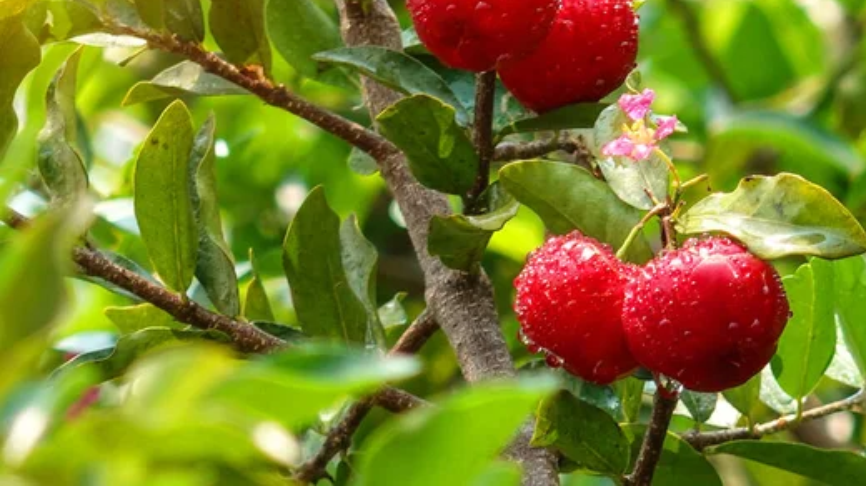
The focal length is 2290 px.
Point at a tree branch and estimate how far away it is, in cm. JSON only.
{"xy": [262, 89], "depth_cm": 33.6}
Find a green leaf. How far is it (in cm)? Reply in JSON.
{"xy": [210, 227], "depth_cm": 33.6}
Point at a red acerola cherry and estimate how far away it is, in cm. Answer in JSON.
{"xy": [705, 315], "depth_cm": 29.0}
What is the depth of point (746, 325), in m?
0.29
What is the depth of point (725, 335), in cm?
29.0
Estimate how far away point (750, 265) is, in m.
0.29
